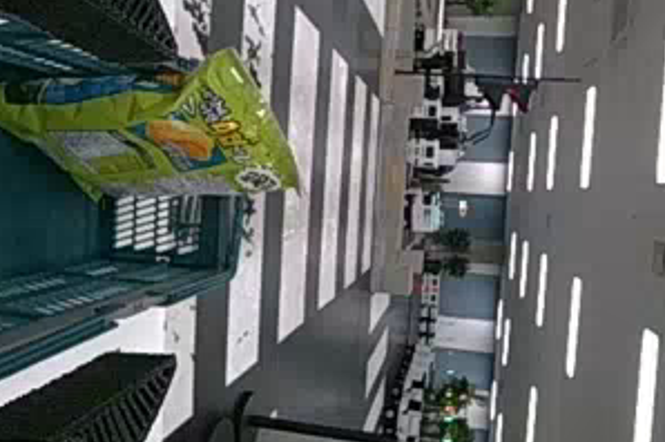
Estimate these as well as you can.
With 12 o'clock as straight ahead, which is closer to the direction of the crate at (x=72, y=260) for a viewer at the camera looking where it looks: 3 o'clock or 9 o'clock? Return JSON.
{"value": "9 o'clock"}
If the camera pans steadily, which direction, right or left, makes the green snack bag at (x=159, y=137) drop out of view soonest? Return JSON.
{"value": "right"}
